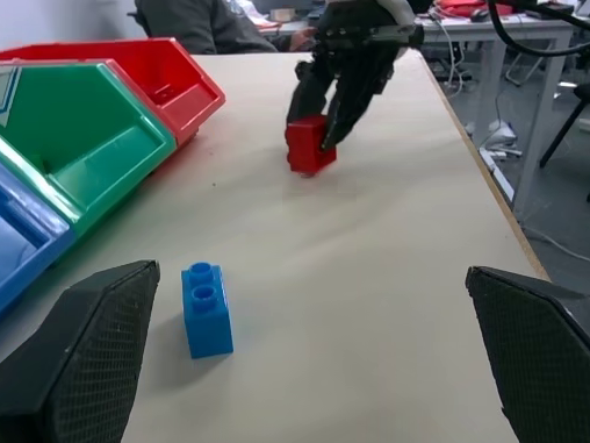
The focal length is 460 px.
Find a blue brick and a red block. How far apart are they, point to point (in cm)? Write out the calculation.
Blue brick: at (203, 290), depth: about 17.5 cm
Red block: at (303, 135), depth: about 29.9 cm
Gap across the image: about 10.1 cm
Depth gap = 29.9 - 17.5 = 12.4 cm
Straight-line distance = sqrt(gap across the image^2 + depth gap^2) = sqrt(10.1^2 + 12.4^2) = 16.0 cm
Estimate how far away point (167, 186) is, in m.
0.313
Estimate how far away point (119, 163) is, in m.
0.251
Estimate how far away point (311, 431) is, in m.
0.145
